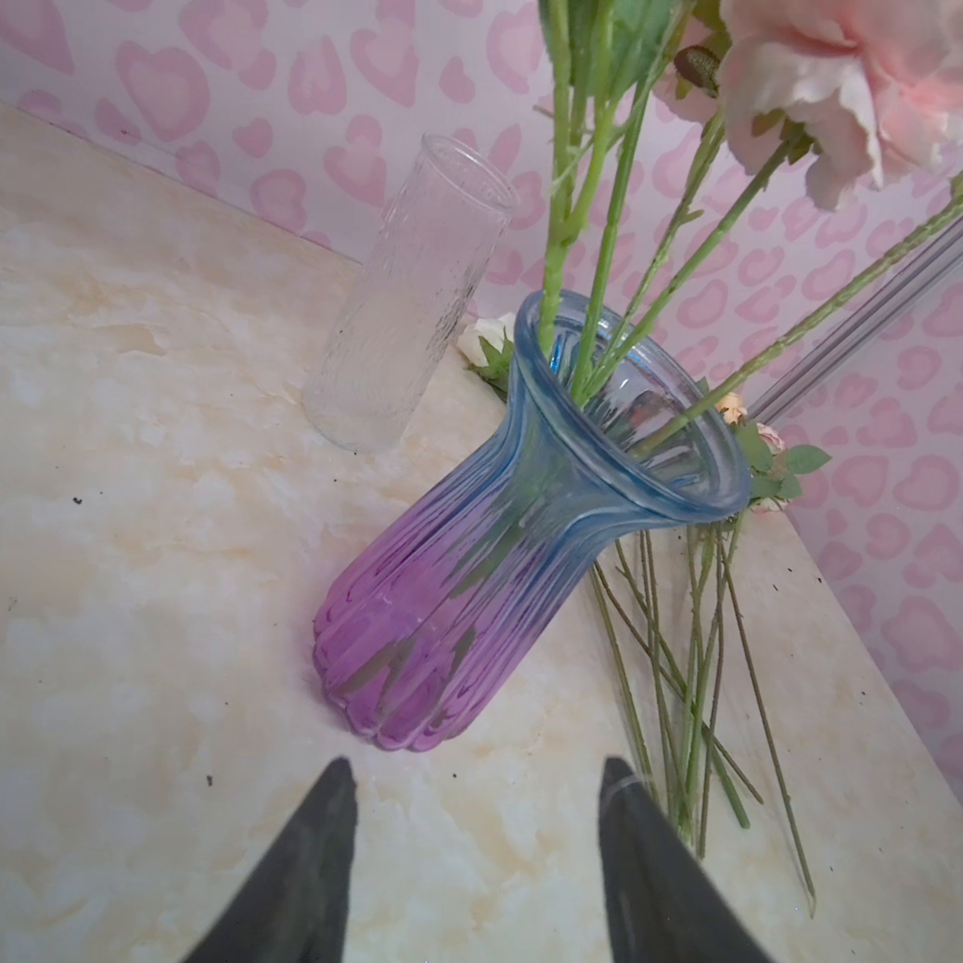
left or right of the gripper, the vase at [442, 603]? left
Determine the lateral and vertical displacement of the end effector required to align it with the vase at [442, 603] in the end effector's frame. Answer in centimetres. 1.1 left; 5.9 down
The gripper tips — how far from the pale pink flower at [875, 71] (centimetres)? 19.3
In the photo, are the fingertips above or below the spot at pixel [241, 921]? above
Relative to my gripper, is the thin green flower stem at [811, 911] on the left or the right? right
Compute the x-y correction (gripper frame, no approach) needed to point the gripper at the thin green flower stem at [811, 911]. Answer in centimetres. 24.5 right; 34.1 down
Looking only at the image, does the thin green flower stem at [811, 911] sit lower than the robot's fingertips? yes
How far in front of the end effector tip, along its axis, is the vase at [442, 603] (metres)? 0.123
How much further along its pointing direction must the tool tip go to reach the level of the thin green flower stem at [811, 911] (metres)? 0.151
